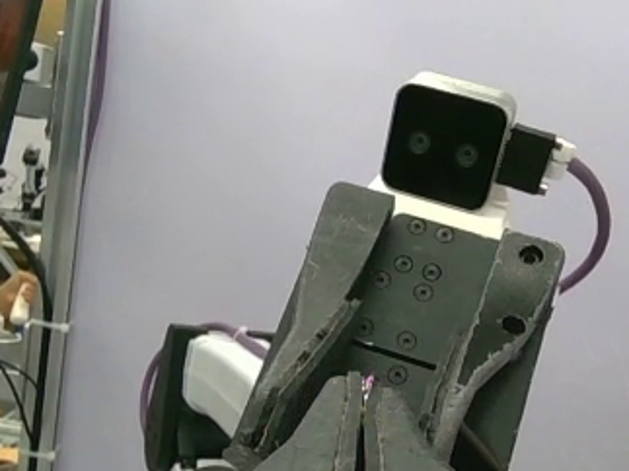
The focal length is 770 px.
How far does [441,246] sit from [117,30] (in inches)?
22.54

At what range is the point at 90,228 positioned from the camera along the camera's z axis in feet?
2.47

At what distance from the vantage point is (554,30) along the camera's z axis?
717 mm

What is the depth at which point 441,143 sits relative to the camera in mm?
277

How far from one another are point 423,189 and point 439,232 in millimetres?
30

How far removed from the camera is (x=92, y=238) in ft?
2.47

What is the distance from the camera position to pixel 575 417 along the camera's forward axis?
0.75 metres

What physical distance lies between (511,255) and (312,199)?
1.632 ft

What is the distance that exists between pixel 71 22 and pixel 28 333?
29.2 centimetres

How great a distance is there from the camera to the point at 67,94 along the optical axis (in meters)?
0.73

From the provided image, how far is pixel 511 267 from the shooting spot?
0.794ft

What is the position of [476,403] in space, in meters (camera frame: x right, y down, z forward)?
(0.050, 0.052, 0.229)

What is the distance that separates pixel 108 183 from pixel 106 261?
7.4 cm

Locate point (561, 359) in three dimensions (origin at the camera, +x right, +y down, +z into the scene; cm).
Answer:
(24.9, 12.4, 74.2)

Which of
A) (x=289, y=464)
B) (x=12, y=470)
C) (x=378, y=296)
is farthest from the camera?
(x=12, y=470)

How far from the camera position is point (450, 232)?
25.6 cm

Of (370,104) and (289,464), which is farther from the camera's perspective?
(370,104)

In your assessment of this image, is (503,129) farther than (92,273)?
No

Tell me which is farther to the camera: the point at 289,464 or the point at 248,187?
the point at 248,187

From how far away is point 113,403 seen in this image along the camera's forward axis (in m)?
0.76

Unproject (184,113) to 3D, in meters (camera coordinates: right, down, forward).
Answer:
(-0.121, -0.113, 0.743)

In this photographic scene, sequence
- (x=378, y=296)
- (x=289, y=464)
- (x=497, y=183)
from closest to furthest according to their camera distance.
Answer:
1. (x=289, y=464)
2. (x=378, y=296)
3. (x=497, y=183)

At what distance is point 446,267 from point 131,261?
547 millimetres
